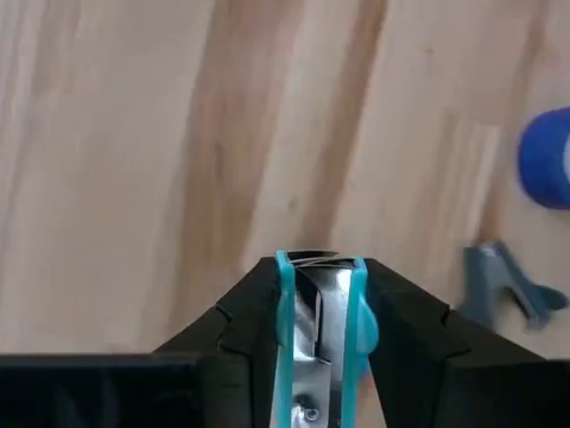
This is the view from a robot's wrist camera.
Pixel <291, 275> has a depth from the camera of 0.094 m.
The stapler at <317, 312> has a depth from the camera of 0.094 m.
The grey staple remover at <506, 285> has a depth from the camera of 0.215 m.
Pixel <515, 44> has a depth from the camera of 0.227 m.
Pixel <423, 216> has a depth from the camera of 0.221 m.
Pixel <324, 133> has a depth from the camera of 0.205 m.
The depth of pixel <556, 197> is 0.217 m.
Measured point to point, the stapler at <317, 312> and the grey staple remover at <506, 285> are 0.169 m apart.
